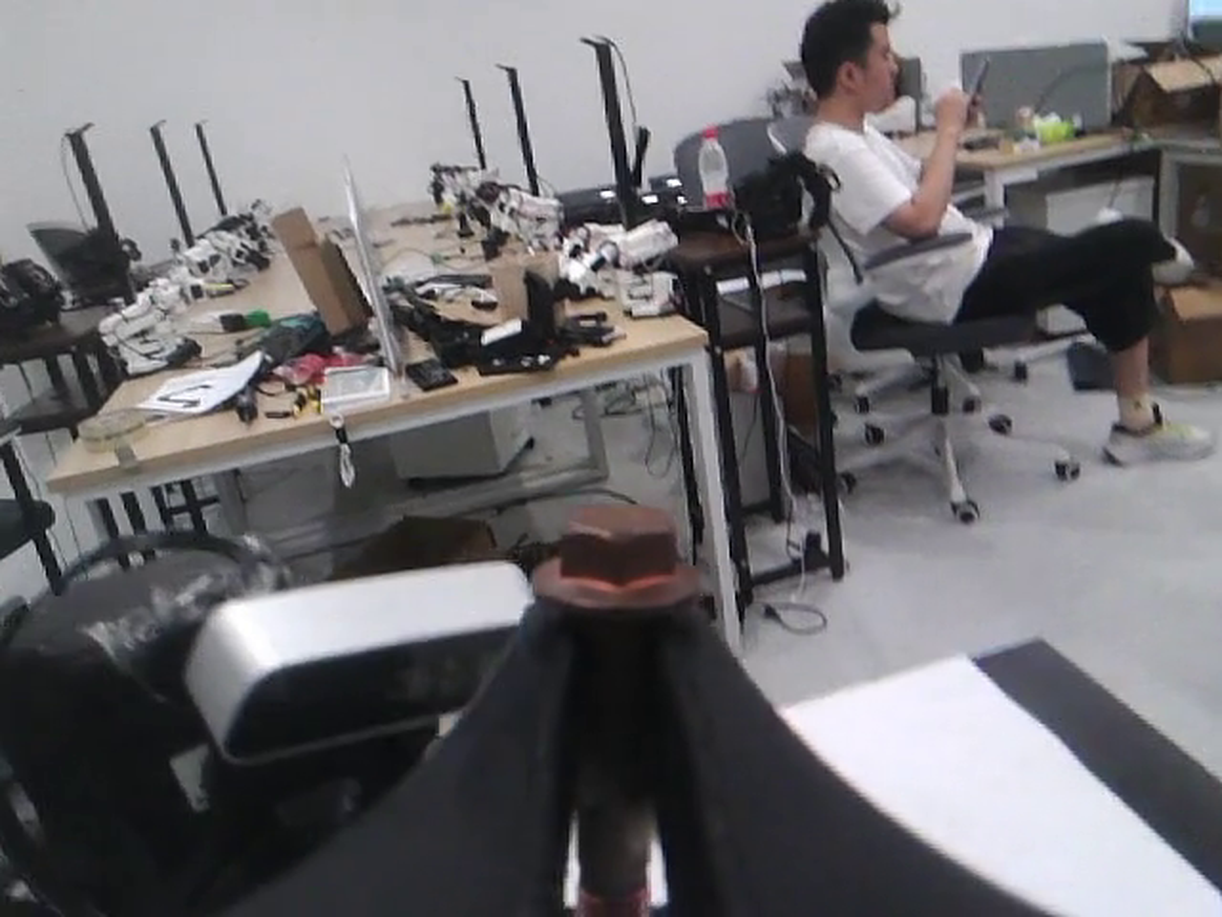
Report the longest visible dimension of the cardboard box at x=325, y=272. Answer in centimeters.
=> ~29.6 cm.
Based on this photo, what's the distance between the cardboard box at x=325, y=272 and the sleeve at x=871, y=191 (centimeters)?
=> ~129.6 cm.
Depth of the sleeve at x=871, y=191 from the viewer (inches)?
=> ~87.6 in.
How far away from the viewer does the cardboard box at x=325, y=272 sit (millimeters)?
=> ~2171 mm.
